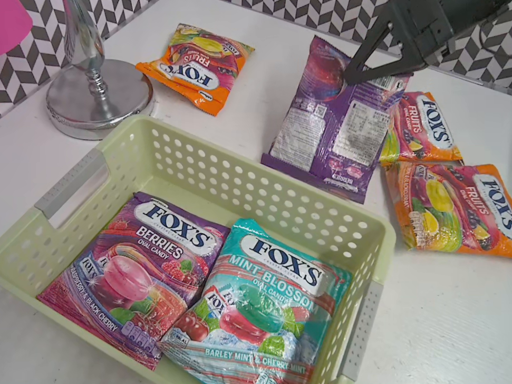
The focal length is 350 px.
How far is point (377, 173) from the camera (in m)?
0.467
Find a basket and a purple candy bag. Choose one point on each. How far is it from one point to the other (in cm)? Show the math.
Basket: at (150, 158), depth ≈ 43.3 cm
Purple candy bag: at (329, 141), depth ≈ 42.8 cm
Gap across the image ≈ 21.8 cm
Depth gap = 43.3 - 42.8 = 0.5 cm
Total distance = sqrt(gap across the image^2 + depth gap^2) = sqrt(21.8^2 + 0.5^2) = 21.8 cm
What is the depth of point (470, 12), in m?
0.315
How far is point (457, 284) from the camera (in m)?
0.381
